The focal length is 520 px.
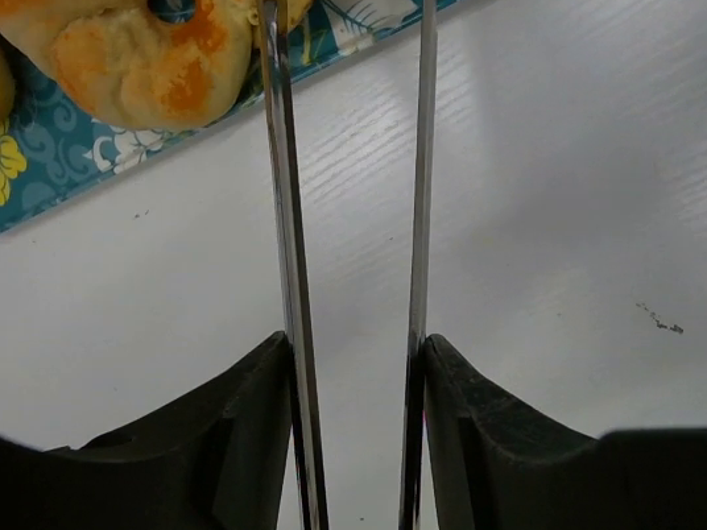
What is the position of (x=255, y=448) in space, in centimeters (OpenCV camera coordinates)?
(-1.7, 3.2, 8.8)

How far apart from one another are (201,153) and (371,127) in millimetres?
91

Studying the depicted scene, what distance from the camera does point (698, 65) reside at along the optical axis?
18.5cm

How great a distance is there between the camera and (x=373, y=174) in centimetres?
23.9

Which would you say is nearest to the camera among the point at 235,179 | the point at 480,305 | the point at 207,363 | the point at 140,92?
the point at 140,92

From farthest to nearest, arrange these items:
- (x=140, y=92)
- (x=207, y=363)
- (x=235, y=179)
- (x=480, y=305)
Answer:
(x=207, y=363)
(x=235, y=179)
(x=480, y=305)
(x=140, y=92)

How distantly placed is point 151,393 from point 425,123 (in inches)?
9.30

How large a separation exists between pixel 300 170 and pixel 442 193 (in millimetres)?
69

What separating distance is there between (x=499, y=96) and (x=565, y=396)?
141 millimetres

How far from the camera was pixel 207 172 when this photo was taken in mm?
267

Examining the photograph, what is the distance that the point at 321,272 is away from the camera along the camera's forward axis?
0.862ft

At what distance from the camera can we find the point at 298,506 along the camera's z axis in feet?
1.019

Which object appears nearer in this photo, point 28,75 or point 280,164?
point 280,164

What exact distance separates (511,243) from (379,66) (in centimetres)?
9.6

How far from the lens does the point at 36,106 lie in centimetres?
28.5

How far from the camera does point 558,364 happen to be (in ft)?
0.775

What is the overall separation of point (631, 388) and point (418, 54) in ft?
0.579

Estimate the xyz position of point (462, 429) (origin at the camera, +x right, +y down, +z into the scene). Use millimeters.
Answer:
(16, 24, 75)

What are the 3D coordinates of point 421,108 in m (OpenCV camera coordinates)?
(0.029, -0.067, 0.222)

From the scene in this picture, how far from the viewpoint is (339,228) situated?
0.252 metres

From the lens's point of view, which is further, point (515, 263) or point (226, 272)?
point (226, 272)

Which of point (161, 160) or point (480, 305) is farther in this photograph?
point (161, 160)

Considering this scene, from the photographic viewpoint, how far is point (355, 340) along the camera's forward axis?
268 mm
